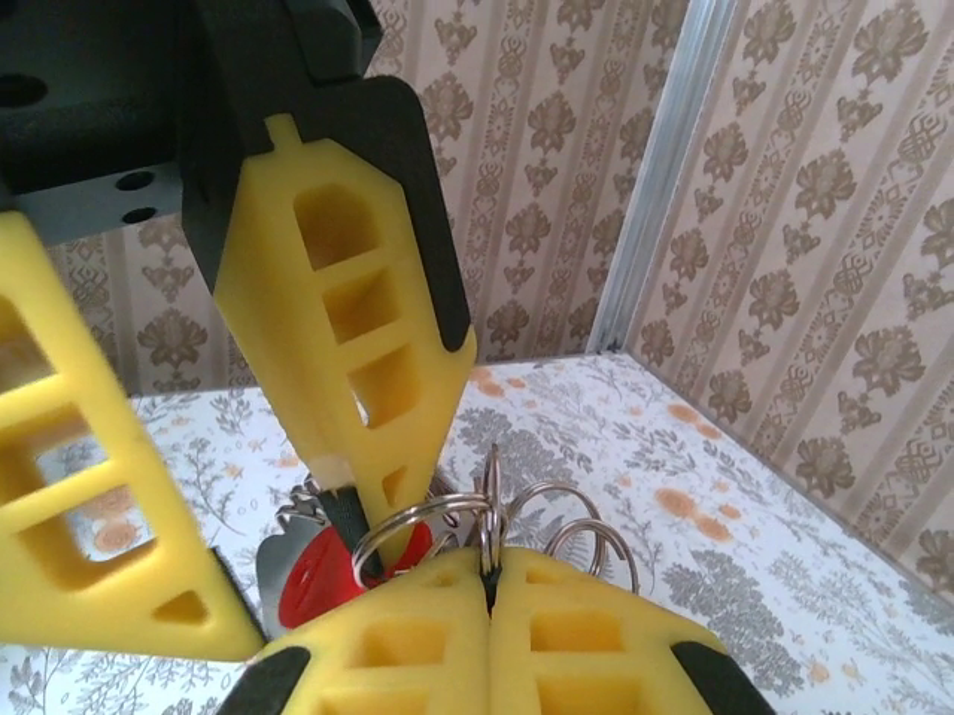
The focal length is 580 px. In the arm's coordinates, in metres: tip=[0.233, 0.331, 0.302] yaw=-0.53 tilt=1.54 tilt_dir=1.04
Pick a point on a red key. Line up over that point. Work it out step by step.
Red key: pixel (319, 584)
Spot straight below the gripper: (488, 578)
Error right in the image ≈ -0.028 m
Error up in the image ≈ 0.009 m
Image right, in the arm's axes = (cos(yaw), sin(yaw)) = (cos(-0.53), sin(-0.53)) = (0.863, -0.506)
Image up, in the arm's axes = (-sin(yaw), cos(yaw)) = (0.506, 0.863)
Move = error right · image right + error up · image up = -0.028 · (0.863, -0.506) + 0.009 · (0.506, 0.863) = (-0.020, 0.022) m
Goal = tip + move = (0.233, 0.331) + (-0.020, 0.022) = (0.213, 0.353) m
Length of the move = √((-0.020)² + 0.022²) = 0.030 m
Lined up to begin with (within 0.02 m)? 0.030 ≥ 0.02, so no
